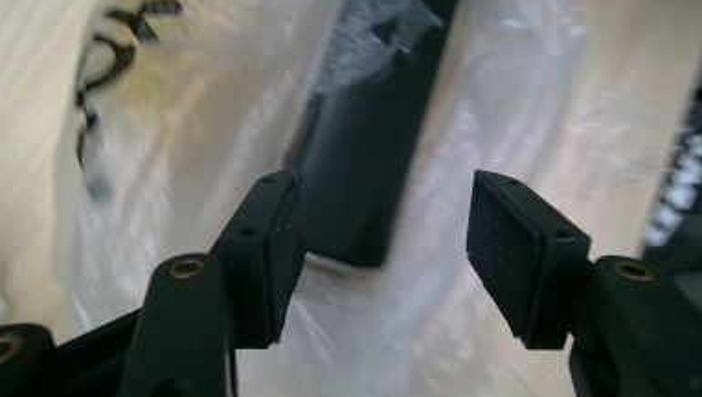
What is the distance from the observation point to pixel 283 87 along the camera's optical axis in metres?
0.22

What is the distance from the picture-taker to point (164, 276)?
0.07 metres

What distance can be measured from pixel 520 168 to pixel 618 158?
2.31 inches

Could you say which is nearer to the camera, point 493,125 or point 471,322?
point 471,322

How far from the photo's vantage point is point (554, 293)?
0.08 meters

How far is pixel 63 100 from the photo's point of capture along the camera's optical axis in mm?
212

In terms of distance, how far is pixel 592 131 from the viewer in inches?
8.85

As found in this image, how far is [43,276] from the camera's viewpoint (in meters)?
0.19

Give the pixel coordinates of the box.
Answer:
(364,166)

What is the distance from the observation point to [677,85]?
9.29 inches

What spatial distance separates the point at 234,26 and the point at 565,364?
25.1 cm

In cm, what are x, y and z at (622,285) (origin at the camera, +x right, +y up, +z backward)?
(4.7, -1.5, -6.7)

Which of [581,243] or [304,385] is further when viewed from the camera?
[304,385]

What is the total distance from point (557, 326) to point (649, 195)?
0.611 feet

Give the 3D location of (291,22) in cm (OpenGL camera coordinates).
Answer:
(-3.4, 10.1, -23.0)

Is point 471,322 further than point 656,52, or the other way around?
point 656,52

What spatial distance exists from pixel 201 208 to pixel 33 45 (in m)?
0.13

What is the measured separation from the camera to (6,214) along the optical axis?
0.20 meters
